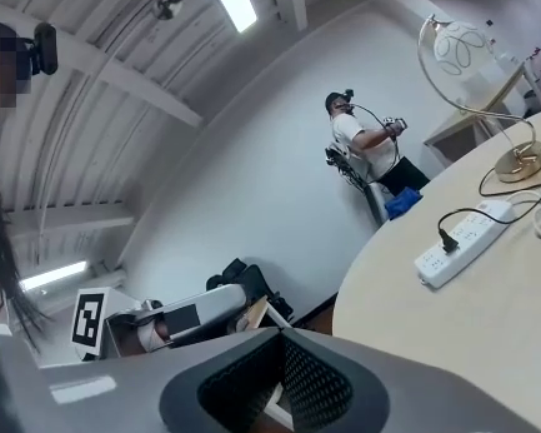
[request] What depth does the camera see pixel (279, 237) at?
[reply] 6.7ft
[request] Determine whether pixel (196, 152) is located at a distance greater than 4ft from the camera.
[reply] Yes
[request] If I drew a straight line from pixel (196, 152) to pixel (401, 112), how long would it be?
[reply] 7.7ft
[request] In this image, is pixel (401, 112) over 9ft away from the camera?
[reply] No
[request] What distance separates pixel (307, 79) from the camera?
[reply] 6.1ft
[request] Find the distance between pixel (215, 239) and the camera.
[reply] 7.4ft
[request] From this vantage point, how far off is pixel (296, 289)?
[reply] 6.7ft
